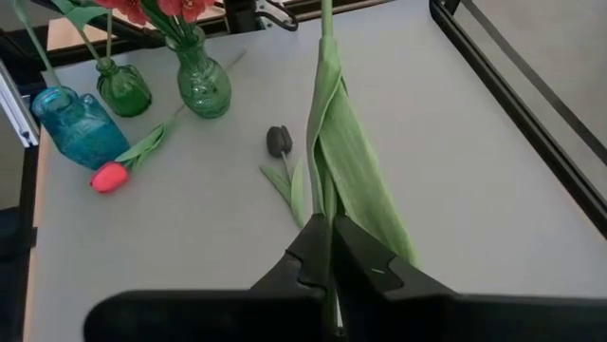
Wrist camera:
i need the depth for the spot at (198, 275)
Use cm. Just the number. 37.6
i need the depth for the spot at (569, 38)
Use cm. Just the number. 183.1
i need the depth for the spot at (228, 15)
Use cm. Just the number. 52.8
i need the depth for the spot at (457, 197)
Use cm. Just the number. 42.4
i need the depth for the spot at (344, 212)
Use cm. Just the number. 11.3
